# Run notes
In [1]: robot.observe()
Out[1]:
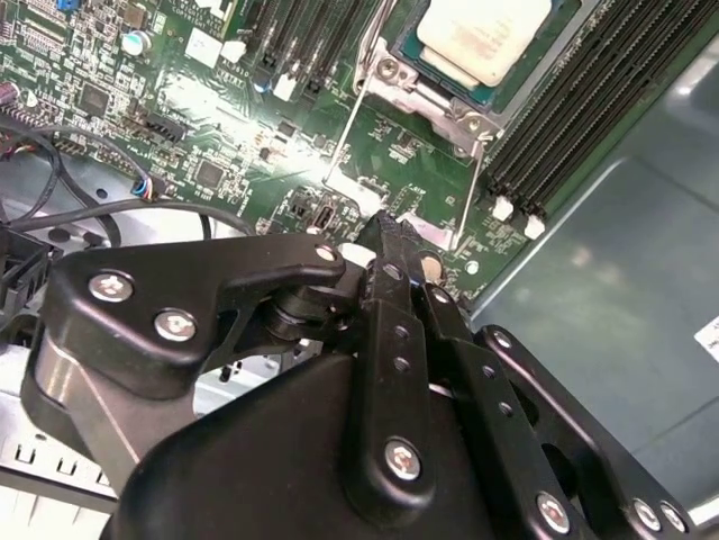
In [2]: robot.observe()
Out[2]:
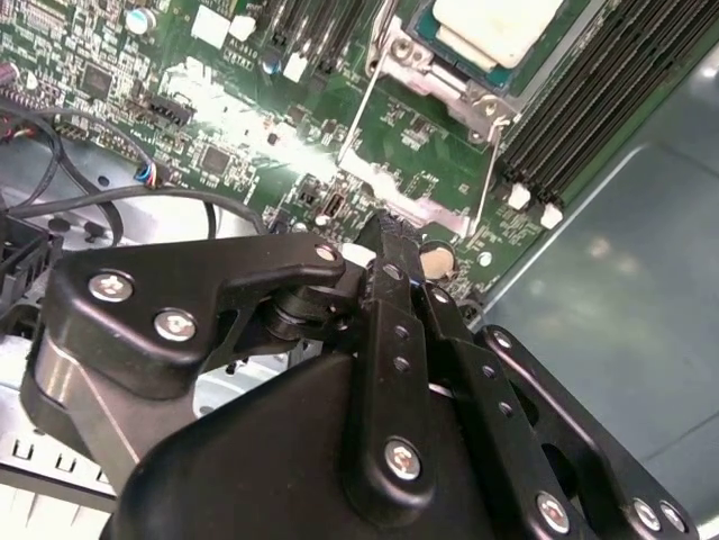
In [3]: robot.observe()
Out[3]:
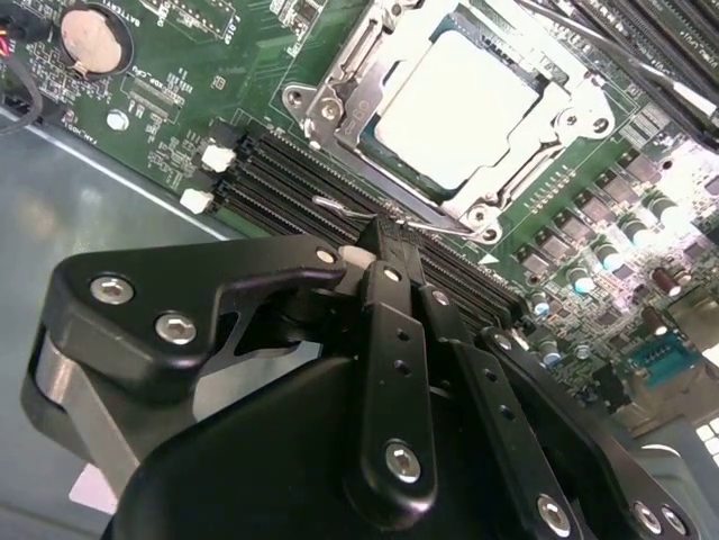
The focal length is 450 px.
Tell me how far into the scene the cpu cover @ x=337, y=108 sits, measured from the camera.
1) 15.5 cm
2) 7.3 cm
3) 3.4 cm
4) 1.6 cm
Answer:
1)
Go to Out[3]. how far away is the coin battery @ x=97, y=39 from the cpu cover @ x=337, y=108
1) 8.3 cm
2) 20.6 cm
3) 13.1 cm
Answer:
1)
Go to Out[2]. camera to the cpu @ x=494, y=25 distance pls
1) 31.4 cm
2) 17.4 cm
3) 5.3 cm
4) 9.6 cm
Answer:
2)
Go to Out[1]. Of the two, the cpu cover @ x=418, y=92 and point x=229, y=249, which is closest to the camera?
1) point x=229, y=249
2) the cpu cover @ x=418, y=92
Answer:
1)
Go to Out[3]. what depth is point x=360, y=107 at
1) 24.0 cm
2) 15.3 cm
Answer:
2)
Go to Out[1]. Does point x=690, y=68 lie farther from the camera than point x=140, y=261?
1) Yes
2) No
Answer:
1)
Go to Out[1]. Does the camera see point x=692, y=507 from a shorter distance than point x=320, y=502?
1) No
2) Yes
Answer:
1)
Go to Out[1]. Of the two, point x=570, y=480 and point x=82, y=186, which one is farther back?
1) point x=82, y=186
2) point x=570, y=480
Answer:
1)
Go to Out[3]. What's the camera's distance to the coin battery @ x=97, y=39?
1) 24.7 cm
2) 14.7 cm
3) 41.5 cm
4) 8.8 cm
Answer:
2)
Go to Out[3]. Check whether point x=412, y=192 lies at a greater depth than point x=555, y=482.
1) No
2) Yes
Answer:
2)
